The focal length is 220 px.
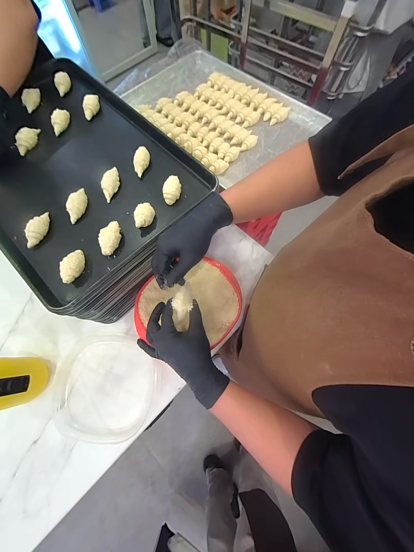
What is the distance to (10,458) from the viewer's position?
1.507ft

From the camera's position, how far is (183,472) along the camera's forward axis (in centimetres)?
120.9

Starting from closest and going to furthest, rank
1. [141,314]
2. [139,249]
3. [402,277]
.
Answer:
[402,277], [139,249], [141,314]

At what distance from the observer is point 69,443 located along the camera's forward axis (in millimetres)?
459

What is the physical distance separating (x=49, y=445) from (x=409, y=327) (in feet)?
2.17

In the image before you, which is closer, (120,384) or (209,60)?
(120,384)

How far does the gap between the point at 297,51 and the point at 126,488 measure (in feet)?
7.91

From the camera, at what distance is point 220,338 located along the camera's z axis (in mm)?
453

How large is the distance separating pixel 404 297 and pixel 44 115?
0.81 meters

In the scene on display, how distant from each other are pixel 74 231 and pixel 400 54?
2140 millimetres

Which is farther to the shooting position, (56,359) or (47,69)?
(47,69)

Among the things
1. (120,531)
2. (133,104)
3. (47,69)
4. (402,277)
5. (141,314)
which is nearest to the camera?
(402,277)

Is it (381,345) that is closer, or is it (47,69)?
(381,345)

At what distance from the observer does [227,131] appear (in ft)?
2.18

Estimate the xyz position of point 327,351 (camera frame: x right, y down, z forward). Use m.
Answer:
(0.109, 0.068, 0.196)

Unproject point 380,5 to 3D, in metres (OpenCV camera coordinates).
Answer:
(0.619, -0.966, 0.769)

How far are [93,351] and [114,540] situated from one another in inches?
51.82

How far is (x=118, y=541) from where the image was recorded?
1.09 metres

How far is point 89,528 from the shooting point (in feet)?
3.52

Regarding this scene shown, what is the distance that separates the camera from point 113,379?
1.665ft

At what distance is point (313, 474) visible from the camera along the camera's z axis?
0.25 metres

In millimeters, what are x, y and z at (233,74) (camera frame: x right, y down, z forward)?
(91, -694, 740)

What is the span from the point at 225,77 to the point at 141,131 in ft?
1.51
